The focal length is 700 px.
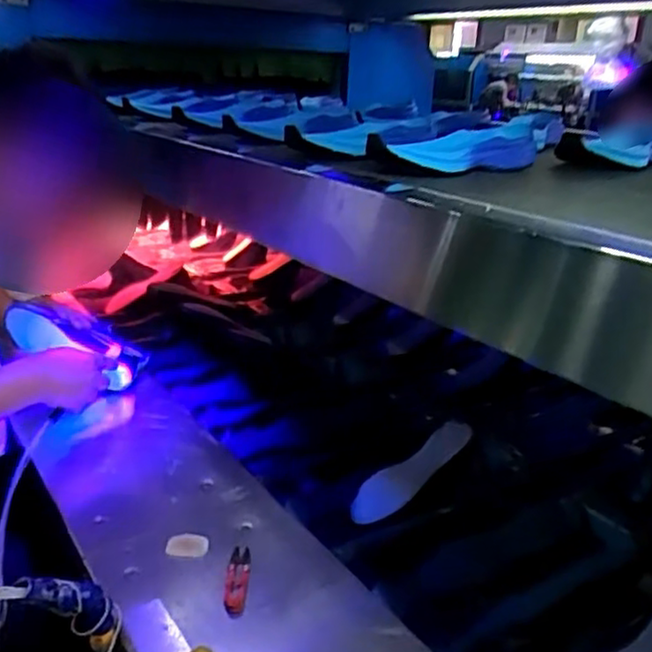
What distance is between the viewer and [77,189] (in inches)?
43.01

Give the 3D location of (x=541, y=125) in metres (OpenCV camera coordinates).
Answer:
(0.343, -0.319, 1.111)

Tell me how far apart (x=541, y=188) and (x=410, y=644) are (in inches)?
20.53

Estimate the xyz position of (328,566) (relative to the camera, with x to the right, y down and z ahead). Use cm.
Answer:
(0.2, 27.3, 79.1)

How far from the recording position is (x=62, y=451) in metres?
1.054

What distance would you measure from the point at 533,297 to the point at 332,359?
3.223 ft

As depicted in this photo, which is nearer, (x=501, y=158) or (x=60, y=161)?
(x=501, y=158)

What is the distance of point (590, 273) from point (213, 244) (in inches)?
73.26

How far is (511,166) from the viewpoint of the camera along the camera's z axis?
32.03 inches

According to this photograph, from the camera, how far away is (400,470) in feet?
3.269

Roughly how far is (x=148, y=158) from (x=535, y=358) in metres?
0.757

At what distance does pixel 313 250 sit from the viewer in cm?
71.5

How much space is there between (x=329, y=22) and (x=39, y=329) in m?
1.112

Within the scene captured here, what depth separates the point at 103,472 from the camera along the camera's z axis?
98.4cm

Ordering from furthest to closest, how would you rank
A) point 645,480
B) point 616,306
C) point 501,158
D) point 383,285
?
1. point 645,480
2. point 501,158
3. point 383,285
4. point 616,306

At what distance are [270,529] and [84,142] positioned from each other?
2.126 ft

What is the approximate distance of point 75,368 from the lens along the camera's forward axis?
3.223 feet

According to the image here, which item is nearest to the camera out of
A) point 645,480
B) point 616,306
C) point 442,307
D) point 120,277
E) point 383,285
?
point 616,306

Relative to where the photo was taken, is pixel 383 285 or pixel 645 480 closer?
pixel 383 285

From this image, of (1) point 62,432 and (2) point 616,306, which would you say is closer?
(2) point 616,306

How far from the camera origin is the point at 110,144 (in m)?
1.071

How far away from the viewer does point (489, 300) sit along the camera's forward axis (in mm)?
499

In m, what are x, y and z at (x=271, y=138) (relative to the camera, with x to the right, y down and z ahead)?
(-0.078, -0.268, 0.998)
